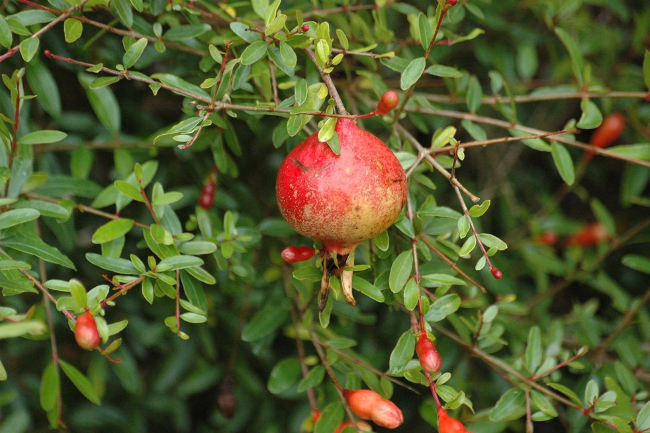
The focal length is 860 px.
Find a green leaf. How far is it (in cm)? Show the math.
Pixel: (102, 103)
Opposite edges: (83, 73), (117, 132)
Size in pixels = √((117 - 83)² + (132 - 73)²) = 68 px
Actual size ≈ 3.3 cm
Distance = focal length · actual size / size in pixels = 860 · 3.3 / 68 = 41.7 cm
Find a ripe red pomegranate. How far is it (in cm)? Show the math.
Pixel: (341, 195)
Opposite edges: (322, 309), (352, 121)
Size in pixels = √((352 - 322)² + (309 - 121)²) = 190 px
Actual size ≈ 6.9 cm
Distance = focal length · actual size / size in pixels = 860 · 6.9 / 190 = 31.2 cm
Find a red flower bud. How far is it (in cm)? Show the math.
Pixel: (374, 408)
Opposite edges: (343, 392), (403, 422)
Size in pixels = √((403 - 343)² + (422 - 392)²) = 67 px
Actual size ≈ 2.6 cm
Distance = focal length · actual size / size in pixels = 860 · 2.6 / 67 = 33.4 cm
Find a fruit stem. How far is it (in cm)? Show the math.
Pixel: (328, 83)
Opposite edges: (307, 48), (346, 114)
Size in pixels = √((346 - 307)² + (114 - 48)²) = 77 px
Actual size ≈ 2.8 cm
Distance = focal length · actual size / size in pixels = 860 · 2.8 / 77 = 31.3 cm
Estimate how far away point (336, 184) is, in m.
0.30
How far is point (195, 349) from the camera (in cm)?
48.9
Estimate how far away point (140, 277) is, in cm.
33.9
